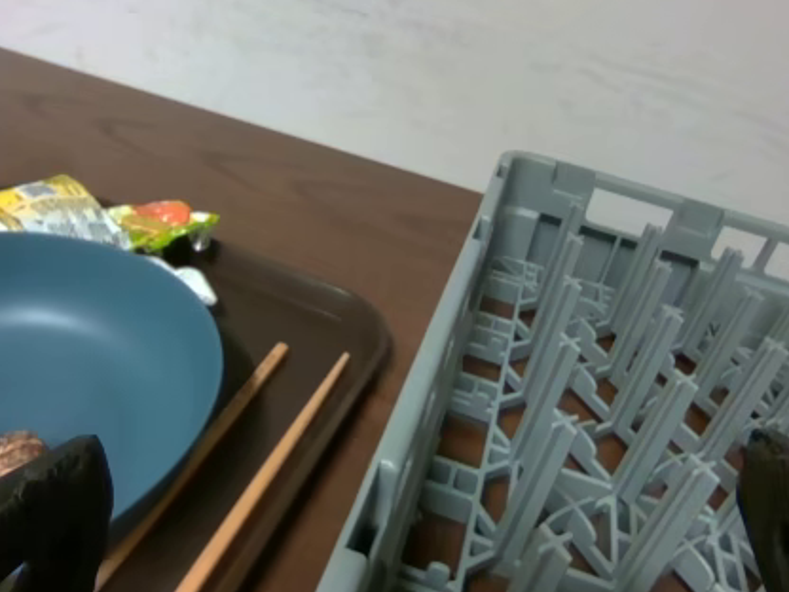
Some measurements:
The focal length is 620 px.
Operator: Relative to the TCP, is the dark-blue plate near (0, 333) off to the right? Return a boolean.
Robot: false
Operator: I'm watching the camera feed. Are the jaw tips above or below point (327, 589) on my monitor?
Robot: above
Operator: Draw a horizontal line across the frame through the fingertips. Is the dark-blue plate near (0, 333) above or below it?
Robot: above
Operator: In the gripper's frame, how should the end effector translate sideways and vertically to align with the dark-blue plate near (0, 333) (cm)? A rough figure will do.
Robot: left 22 cm and down 9 cm
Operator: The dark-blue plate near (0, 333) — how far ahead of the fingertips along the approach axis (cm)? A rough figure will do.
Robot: 20 cm
